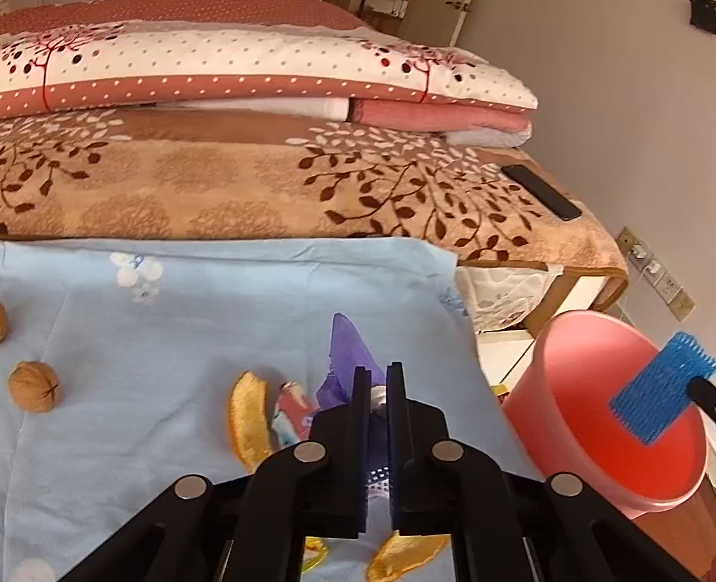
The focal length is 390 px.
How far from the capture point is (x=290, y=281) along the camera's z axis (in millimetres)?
324

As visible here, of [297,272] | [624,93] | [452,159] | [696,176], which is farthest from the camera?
[624,93]

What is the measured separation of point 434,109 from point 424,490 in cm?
64.4

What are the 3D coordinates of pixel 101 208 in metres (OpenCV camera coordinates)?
(-0.269, -0.083, 0.330)

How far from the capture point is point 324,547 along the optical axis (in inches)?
7.10

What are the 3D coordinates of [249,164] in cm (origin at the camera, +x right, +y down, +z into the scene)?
(-13.1, -14.9, 43.2)

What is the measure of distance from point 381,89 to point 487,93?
19.1cm

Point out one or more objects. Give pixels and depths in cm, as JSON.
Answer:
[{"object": "light blue sheet", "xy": [124, 428], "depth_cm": 19.9}]

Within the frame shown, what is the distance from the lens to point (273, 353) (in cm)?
27.7

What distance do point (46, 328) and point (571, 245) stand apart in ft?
2.161

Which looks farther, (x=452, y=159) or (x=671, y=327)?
(x=671, y=327)

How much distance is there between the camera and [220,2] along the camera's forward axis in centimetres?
107.0

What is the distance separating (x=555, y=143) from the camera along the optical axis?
5.059 ft

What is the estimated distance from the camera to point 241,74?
470 millimetres

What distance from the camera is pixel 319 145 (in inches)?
19.49

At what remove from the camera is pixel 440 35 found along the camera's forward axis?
2260 mm

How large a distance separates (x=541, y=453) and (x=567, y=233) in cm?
40.0

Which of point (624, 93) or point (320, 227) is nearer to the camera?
point (320, 227)
